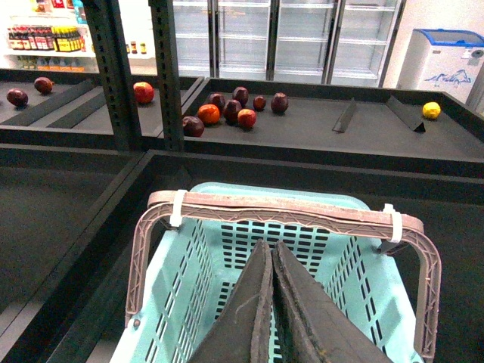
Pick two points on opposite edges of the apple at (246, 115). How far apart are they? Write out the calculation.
Physical size ≈ 7.6 cm
Endpoints: (246, 109), (246, 128)
Apparent size = 128 − 109 = 19 px
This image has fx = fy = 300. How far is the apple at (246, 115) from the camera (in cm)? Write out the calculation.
Distance from the camera = focal length × physical size ÷ apparent size = 300 × 7.6 ÷ 19 = 120.0 cm
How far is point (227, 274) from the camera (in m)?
0.56
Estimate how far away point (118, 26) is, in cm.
72.2
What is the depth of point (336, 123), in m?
1.24
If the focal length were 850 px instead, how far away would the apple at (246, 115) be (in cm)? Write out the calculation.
Distance from the camera = focal length × physical size ÷ apparent size = 850 × 7.6 ÷ 19 = 340.0 cm
